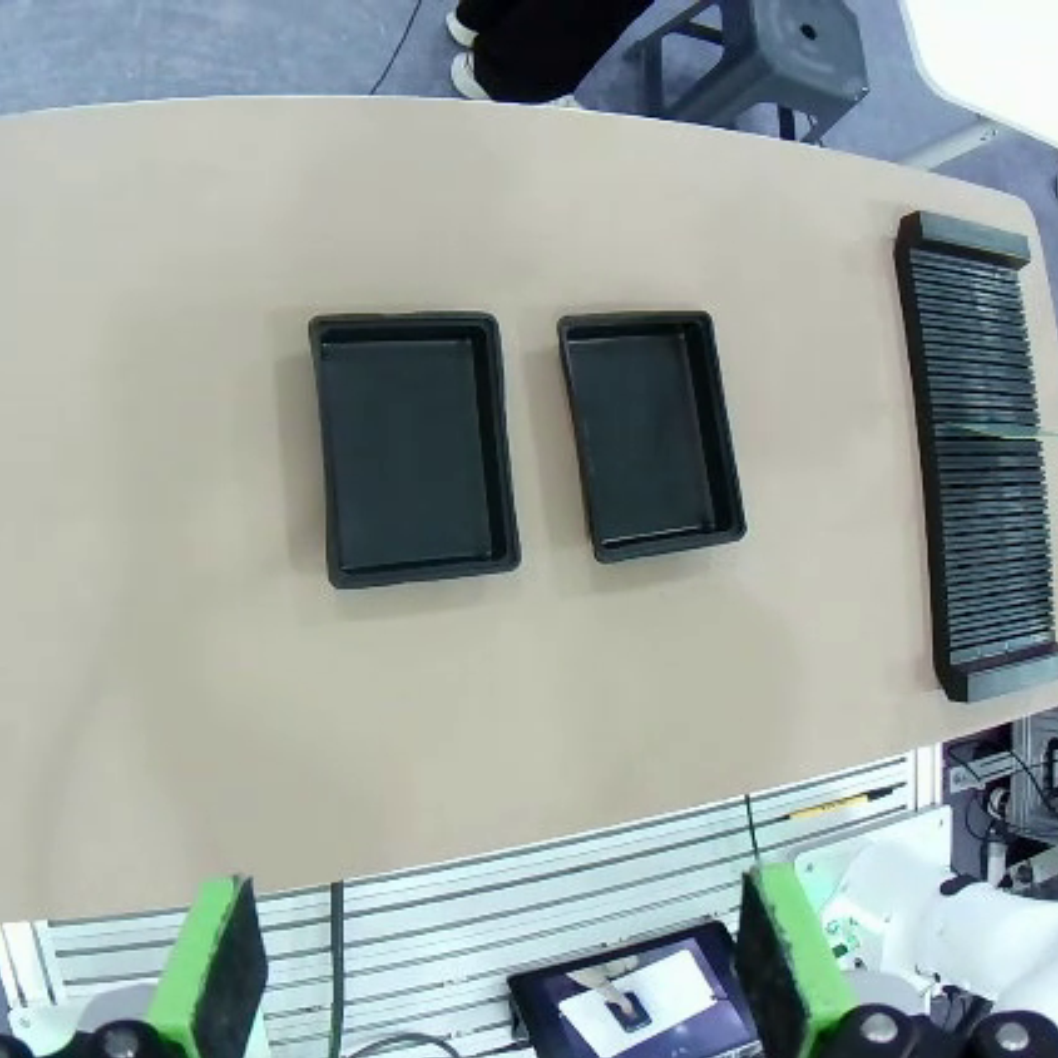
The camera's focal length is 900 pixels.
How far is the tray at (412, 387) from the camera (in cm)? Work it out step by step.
True span ~ 19.0 cm
Edge pixels: (405, 318), (425, 580)
Apparent span = sqrt((425 - 405)**2 + (580 - 318)**2) = 263 px
Depth = focal length * true span / apparent span = 900 * 19.0 / 263 = 65.0 cm
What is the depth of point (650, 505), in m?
0.713
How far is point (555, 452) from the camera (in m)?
0.686
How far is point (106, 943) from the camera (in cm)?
72.2
